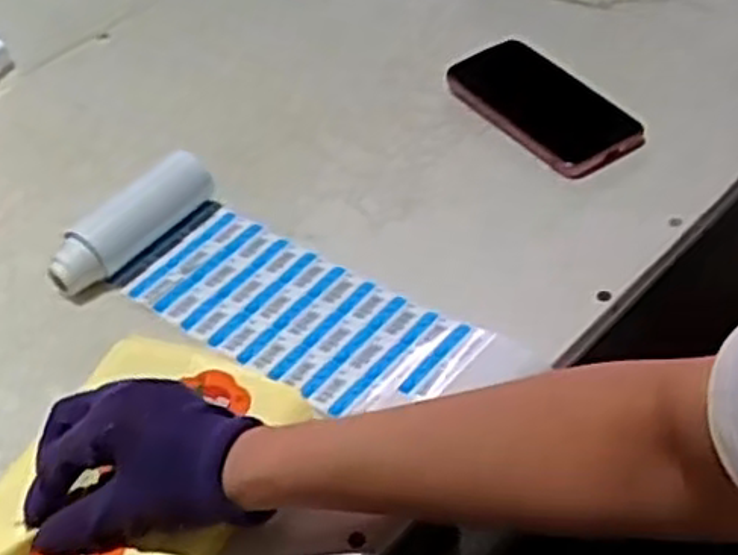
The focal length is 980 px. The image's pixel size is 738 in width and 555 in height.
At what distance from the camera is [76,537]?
0.52 m

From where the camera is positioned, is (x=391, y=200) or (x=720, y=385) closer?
(x=720, y=385)

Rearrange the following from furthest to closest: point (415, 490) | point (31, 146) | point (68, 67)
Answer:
point (68, 67) > point (31, 146) > point (415, 490)

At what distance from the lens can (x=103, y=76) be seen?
0.90 m

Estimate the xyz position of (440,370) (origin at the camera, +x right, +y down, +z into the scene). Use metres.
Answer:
(0.045, 0.059, 0.610)

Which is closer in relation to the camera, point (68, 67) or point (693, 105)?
point (693, 105)

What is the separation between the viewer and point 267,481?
0.50 meters

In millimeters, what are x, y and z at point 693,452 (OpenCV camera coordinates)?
(153, 83, 458)

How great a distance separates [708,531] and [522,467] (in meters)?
0.09

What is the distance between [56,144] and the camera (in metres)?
0.84

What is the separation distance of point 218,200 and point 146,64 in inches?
9.23

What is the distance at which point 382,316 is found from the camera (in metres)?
0.66

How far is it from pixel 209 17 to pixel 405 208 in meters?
0.34

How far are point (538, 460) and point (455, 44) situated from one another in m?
0.49

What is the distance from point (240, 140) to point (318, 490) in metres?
0.37

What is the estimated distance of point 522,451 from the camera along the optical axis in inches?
19.33

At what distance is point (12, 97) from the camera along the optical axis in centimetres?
87.5

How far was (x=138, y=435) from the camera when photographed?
50.2cm

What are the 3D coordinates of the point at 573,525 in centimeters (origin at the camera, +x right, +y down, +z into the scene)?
(10.3, 12.4, 48.3)

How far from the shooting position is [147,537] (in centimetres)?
52.5

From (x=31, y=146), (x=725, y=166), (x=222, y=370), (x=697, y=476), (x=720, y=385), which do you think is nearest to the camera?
(x=720, y=385)

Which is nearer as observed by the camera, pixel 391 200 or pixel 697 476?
pixel 697 476

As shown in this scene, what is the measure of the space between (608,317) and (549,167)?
15.0cm
